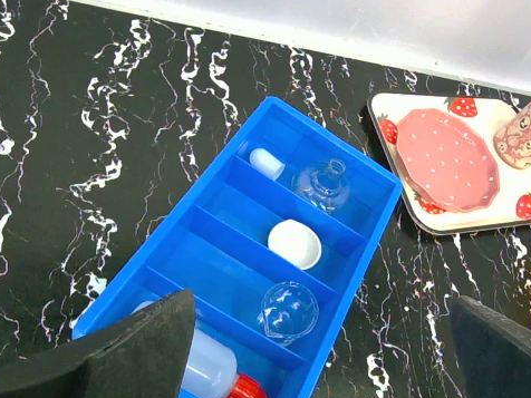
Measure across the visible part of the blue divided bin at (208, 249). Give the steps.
Real span ≈ 19.6 cm
Opposite edges: (169, 215), (339, 330)
Span in pixels = √((339 - 169)² + (330 - 215)²) = 205 px
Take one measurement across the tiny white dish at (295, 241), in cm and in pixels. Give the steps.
Real span ≈ 6.4 cm
Opposite edges: (273, 228), (320, 257)
Span in pixels = √((320 - 273)² + (257 - 228)²) = 55 px
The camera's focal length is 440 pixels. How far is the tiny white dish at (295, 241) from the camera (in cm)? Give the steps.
Distance from the camera = focal length × real span / span in pixels = 440 × 6.4 / 55 = 51.2 cm
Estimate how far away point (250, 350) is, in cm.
45.7
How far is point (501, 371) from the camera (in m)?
0.106
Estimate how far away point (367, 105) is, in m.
0.687
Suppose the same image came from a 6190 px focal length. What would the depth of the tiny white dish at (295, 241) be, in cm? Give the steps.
Distance from the camera = focal length × real span / span in pixels = 6190 × 6.4 / 55 = 720.3 cm
